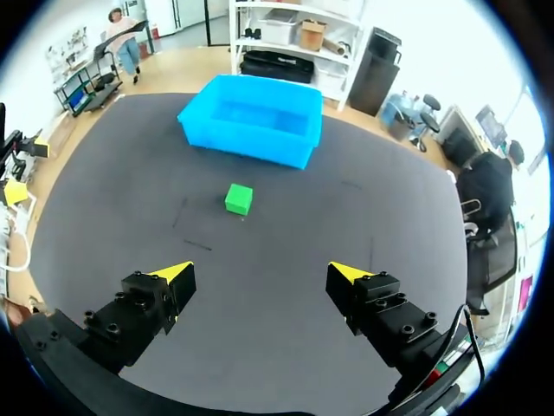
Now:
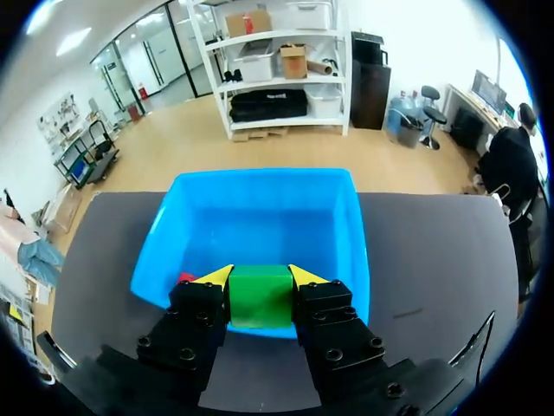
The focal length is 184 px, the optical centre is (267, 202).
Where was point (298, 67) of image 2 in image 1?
[314, 41]
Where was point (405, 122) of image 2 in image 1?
[399, 117]
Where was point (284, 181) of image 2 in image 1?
[285, 90]
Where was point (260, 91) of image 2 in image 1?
[274, 53]
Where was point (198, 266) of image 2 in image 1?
hidden
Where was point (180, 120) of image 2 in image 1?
[188, 64]
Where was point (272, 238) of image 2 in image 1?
[269, 122]
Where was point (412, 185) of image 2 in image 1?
hidden
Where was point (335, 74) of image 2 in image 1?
[346, 57]
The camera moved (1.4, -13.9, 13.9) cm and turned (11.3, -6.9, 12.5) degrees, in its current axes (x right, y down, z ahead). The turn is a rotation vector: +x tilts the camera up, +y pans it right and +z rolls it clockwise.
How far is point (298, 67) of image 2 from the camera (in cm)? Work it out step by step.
In image 1: (314, 41)
Lens distortion: too large to triangulate
Depth: about 104.6 cm
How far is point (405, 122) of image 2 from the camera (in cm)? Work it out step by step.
In image 1: (399, 117)
Lens distortion: too large to triangulate
Depth: about 120.2 cm
